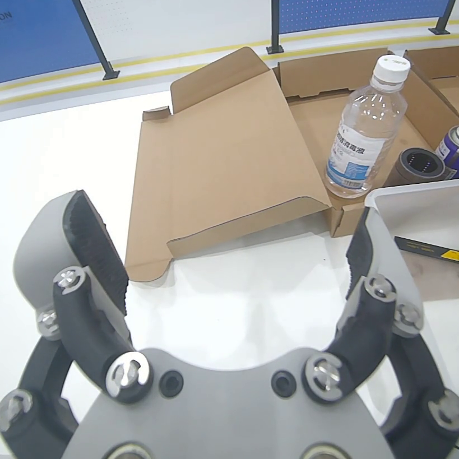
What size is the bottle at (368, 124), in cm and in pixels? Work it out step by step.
True size ≈ 18.1 cm
Opposite edges: (338, 196), (397, 56)
Size in pixels = √((397 - 338)² + (196 - 56)²) = 152 px
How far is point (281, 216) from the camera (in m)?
0.294
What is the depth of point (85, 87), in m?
2.344
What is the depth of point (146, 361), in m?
0.061
